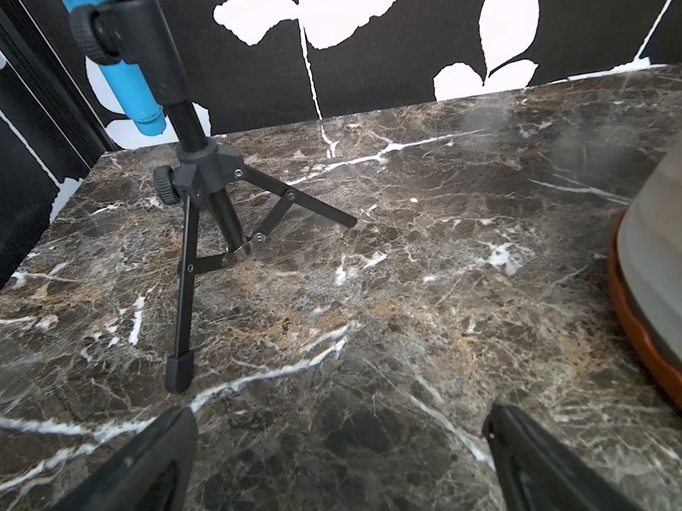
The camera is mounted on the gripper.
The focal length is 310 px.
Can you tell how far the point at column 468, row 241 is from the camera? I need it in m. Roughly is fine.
Roughly 0.23 m from the viewpoint.

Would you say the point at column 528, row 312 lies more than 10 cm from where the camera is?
yes

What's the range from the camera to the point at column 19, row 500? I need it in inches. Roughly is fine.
Somewhere near 6 in.

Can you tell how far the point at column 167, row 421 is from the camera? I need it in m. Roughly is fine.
It's about 0.09 m away.

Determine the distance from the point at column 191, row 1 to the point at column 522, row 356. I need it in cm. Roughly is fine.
43 cm or so.

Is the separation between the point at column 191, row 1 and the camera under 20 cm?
no

